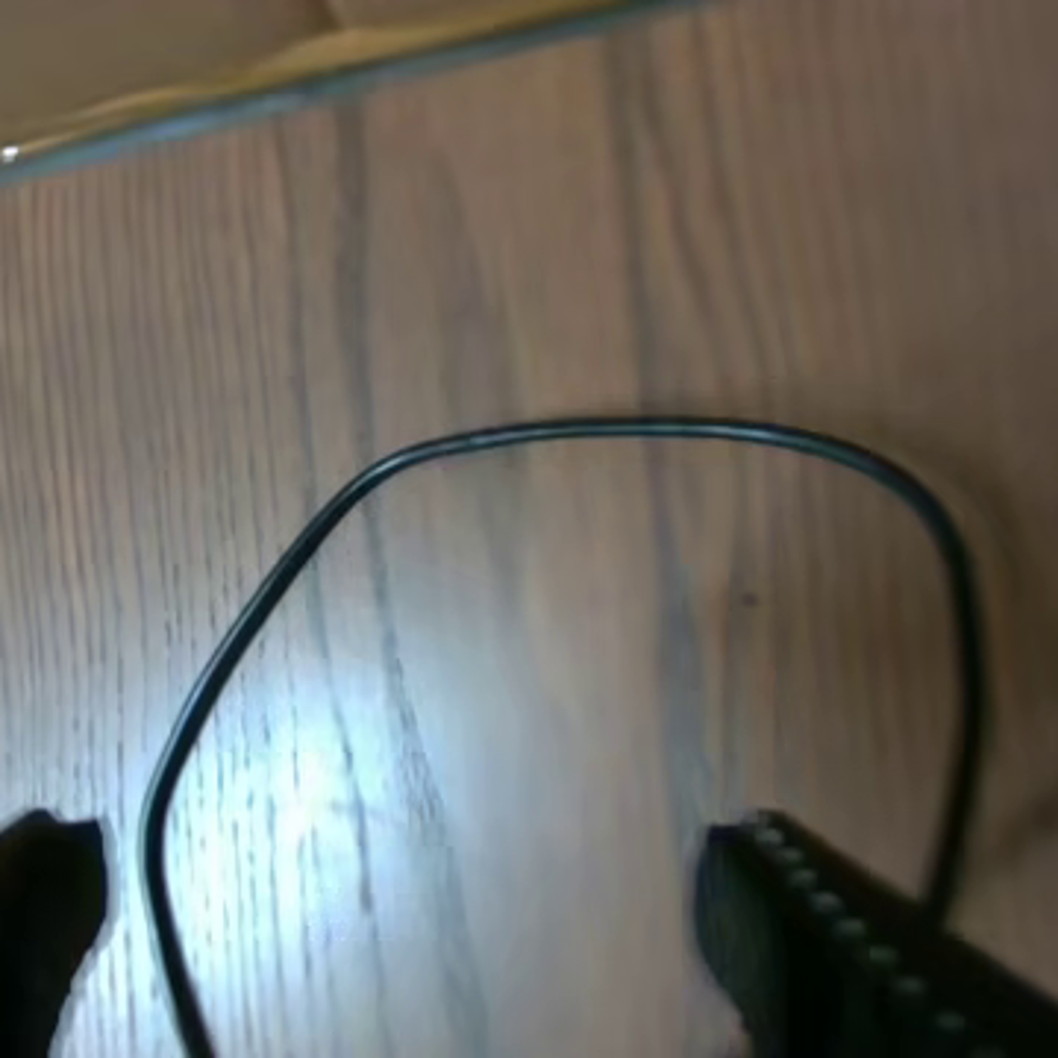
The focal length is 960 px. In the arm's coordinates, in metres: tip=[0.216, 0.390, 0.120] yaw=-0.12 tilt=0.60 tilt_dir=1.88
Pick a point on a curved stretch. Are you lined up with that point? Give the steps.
Curved stretch: pixel (645, 427)
Where the gripper would land if lowered straight down: (554, 725)
Error right in the image ≈ 0.021 m
Error up in the image ≈ 0.068 m
Image right, in the arm's axes = (cos(yaw), sin(yaw)) = (cos(-0.12), sin(-0.12)) = (0.993, -0.120)
Image up, in the arm's axes = (-sin(yaw), cos(yaw)) = (0.120, 0.993)
Move = error right * image right + error up * image up = 0.021 * (0.993, -0.120) + 0.068 * (0.120, 0.993) = (0.029, 0.065) m
Goal = tip + move = (0.216, 0.390) + (0.029, 0.065) = (0.245, 0.455) m
Length of the move = sqrt(0.029^2 + 0.065^2) = 0.071 m
Lined up (within 0.02 m)? 0.071 >= 0.02, so no
